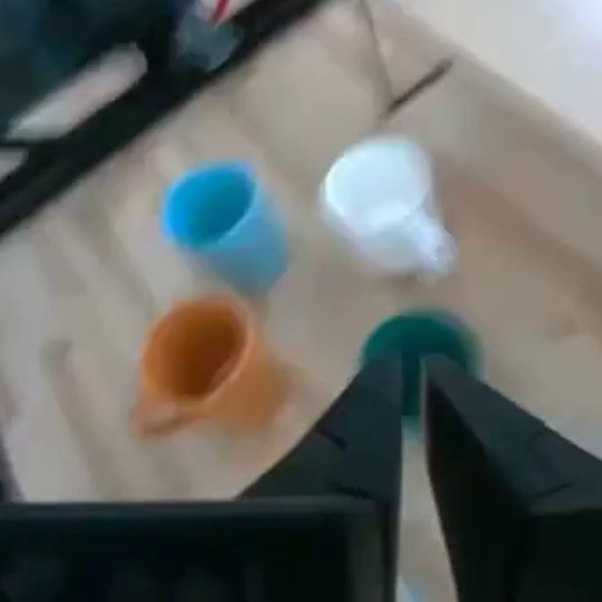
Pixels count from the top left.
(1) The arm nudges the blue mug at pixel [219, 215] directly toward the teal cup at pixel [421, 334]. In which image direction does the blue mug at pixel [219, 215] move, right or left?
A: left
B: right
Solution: B
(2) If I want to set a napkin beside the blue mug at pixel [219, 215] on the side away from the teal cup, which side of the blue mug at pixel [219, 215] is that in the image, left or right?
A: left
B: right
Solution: A
